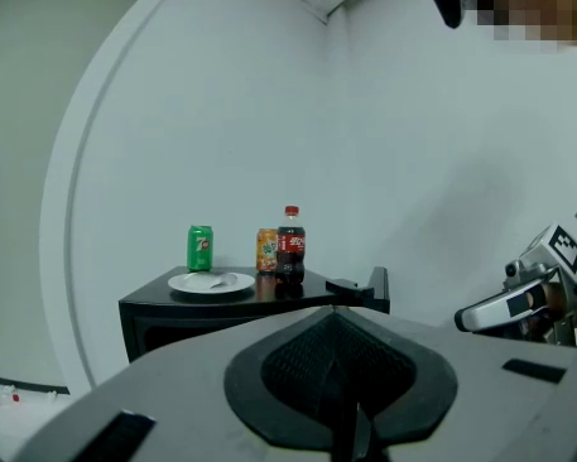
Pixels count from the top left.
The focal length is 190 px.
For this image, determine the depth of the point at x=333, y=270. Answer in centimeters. ~81.6 cm
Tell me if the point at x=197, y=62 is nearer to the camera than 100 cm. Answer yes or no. yes
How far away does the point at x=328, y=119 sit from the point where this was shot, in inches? ~33.6 in
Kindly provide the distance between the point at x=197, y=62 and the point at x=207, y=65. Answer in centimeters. ~4.1 cm
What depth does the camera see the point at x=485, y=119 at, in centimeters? ~33.3 cm
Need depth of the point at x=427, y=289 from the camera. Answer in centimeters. ~50.1 cm
